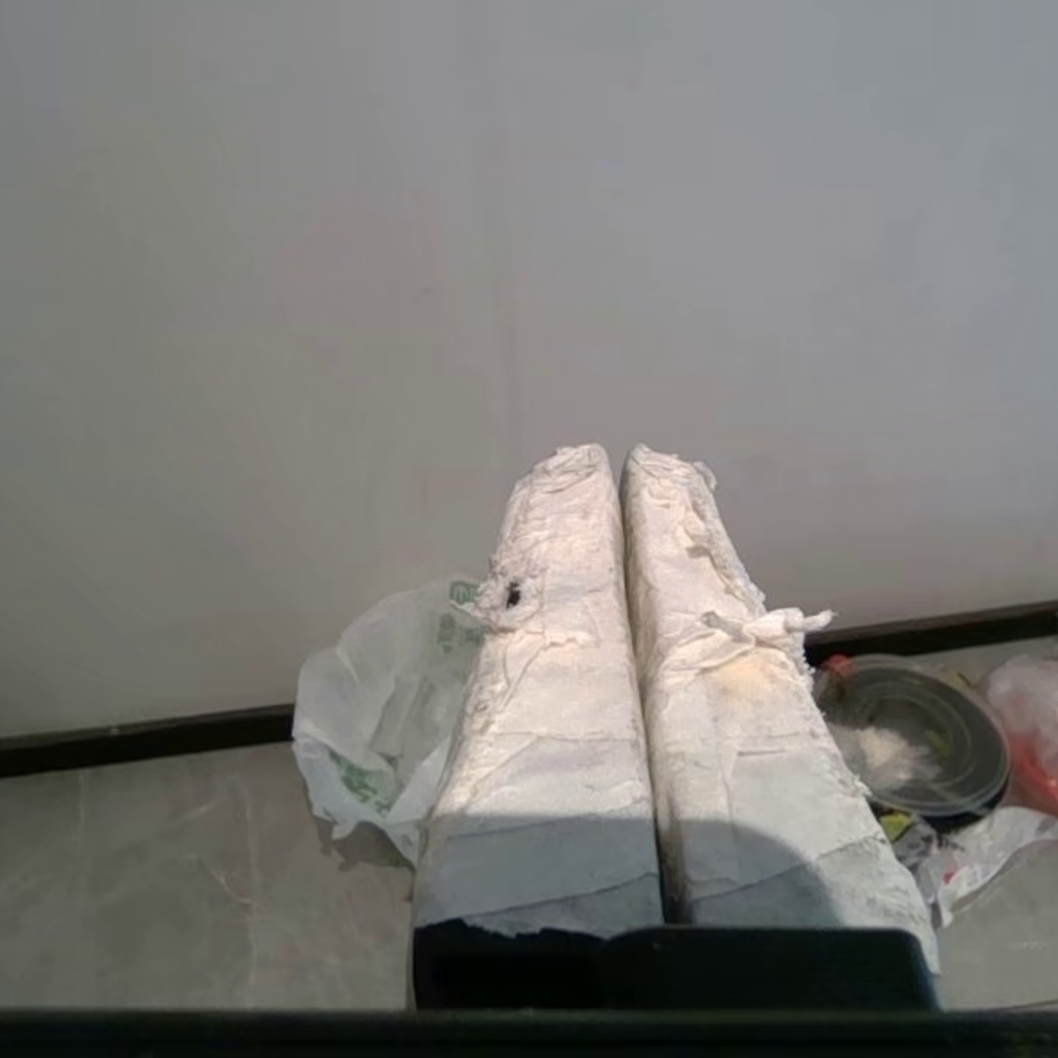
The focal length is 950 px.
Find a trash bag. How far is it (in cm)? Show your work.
Position in the image: (382, 685)
Edges: (339, 836), (409, 591)
Apparent size = sqrt((409 - 339)**2 + (836 - 591)**2) = 255 px
Actual size ~ 21.7 cm
Depth = focal length * actual size / apparent size = 950 * 21.7 / 255 = 80.8 cm
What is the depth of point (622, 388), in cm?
77.2
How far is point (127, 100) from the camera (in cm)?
58.3
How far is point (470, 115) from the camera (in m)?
0.62
